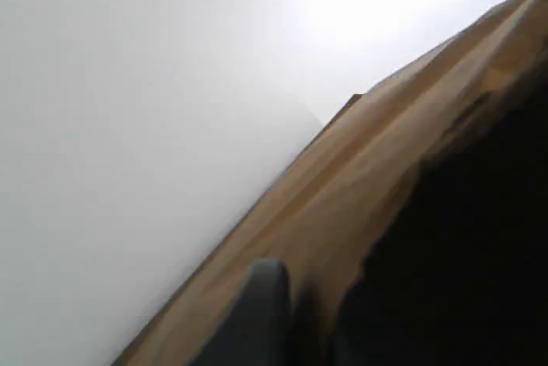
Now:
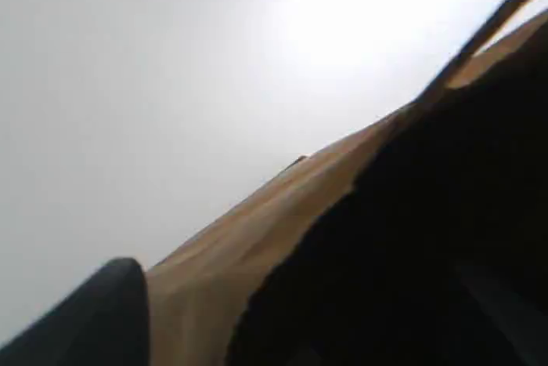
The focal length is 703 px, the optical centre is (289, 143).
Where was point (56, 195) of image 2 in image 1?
[87, 180]
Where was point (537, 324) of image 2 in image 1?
on the gripper
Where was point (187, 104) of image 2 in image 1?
[221, 85]
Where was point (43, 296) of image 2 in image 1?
[75, 287]
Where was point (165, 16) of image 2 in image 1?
out of view
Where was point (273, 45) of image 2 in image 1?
[309, 23]
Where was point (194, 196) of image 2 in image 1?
[229, 182]
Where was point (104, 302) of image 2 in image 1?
on the gripper
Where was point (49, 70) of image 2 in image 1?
[78, 48]
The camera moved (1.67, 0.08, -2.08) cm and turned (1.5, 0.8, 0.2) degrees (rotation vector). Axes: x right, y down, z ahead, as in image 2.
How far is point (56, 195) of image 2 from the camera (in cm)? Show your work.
Match in image 1: (87, 180)
Lens distortion: small
Corrected for the turn = (87, 180) rotated by (-1.5, -0.8, -0.2) degrees = (76, 199)
Shift in x = 76 - 56 = 20 px
Pixels from centre = 76 - 289 = -213 px
Depth = (focal length * move right - pixels from centre * move ahead) / shift = (703 * 1.67 - (-213) * (-2.08)) / 20 = (1174.01 - 443.04) / 20 = 730.97 / 20 = 36.5 cm
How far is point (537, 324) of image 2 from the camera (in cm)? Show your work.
Match in image 1: it moves with the camera, so can't triangulate
Depth by eye: about 9.5 cm
